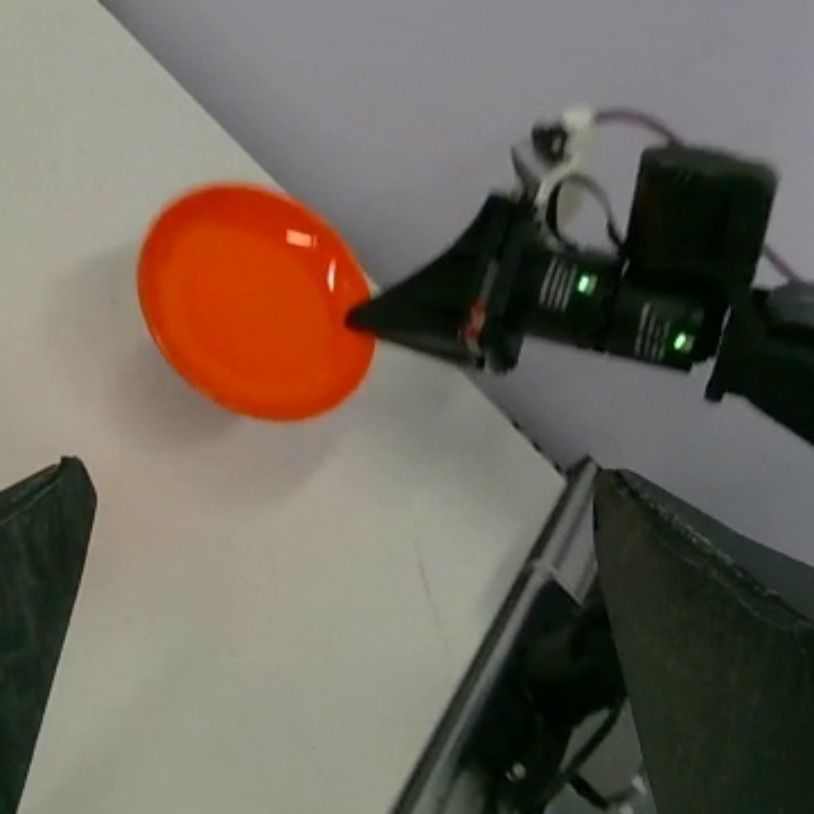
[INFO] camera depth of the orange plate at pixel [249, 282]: 54.1 centimeters.
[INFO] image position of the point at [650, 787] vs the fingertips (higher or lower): Lower.
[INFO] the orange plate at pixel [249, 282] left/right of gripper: Left.
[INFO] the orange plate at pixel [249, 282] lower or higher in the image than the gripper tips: Higher.
